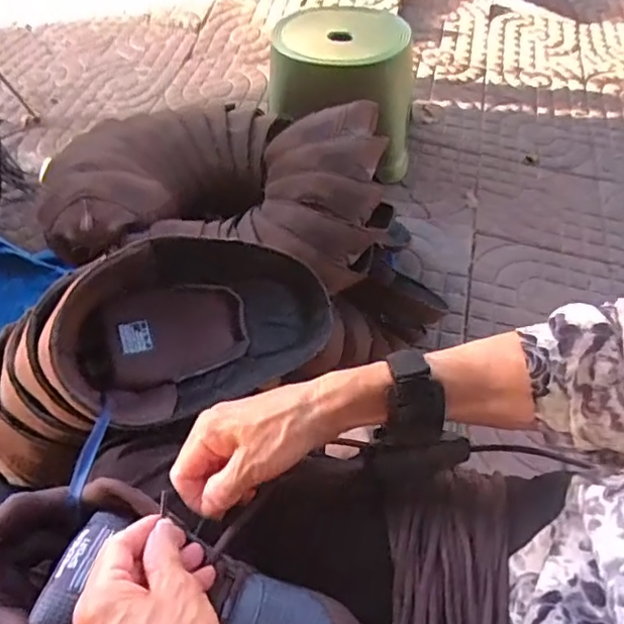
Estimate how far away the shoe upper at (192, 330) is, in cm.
50.8
